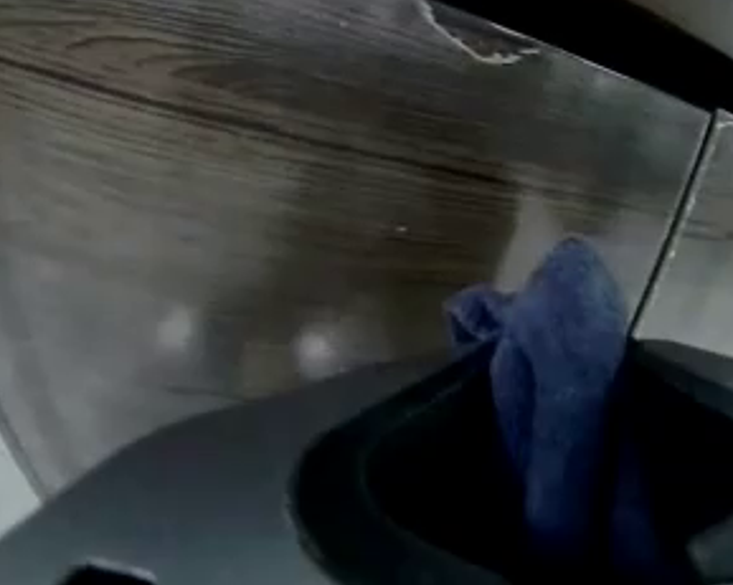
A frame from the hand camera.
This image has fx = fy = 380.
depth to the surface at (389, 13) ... 0.111 m
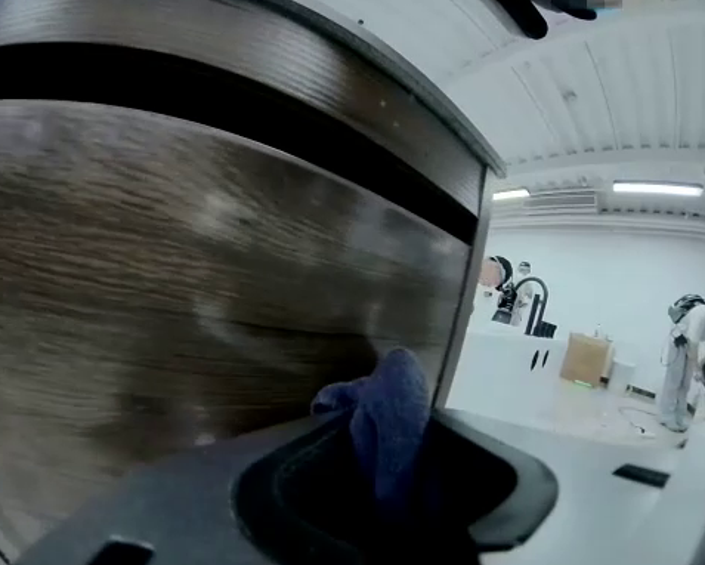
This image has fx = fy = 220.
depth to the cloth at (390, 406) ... 0.075 m
